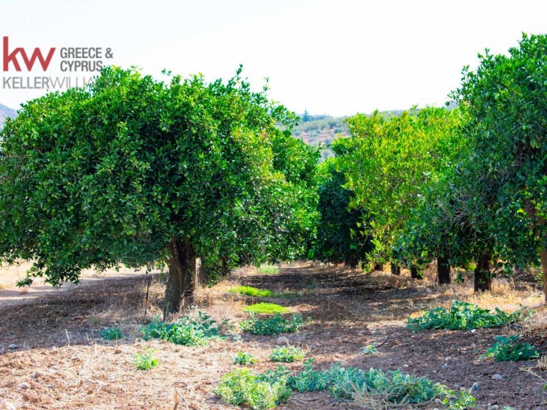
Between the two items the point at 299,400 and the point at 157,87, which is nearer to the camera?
the point at 299,400

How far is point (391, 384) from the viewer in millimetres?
6605

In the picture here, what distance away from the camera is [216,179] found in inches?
444

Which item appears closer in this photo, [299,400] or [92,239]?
[299,400]

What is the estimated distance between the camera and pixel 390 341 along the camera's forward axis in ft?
33.1

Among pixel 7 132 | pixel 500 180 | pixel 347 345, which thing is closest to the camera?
pixel 500 180

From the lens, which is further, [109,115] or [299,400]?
[109,115]

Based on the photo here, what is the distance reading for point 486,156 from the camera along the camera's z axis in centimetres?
832

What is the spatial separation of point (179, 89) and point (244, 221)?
3085 mm

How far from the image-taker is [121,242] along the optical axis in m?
11.0

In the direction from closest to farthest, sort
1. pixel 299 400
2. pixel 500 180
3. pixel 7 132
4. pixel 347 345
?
pixel 299 400
pixel 500 180
pixel 347 345
pixel 7 132

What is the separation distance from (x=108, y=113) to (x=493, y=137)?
7233 mm

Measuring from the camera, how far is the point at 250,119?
1424 centimetres

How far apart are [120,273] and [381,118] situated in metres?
16.8

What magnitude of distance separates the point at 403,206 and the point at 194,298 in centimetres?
626

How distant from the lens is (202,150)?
11.2 metres

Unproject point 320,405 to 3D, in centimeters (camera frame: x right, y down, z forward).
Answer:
(56, 238, 650)

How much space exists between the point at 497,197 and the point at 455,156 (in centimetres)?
380

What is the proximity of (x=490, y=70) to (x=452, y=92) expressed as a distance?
1.22 metres

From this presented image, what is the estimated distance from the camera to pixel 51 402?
21.1 ft

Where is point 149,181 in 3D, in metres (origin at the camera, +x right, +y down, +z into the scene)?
(-2.50, -0.47, 11.08)

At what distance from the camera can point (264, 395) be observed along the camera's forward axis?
21.4 ft

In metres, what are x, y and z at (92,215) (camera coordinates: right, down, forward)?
(-3.50, 0.20, 10.65)
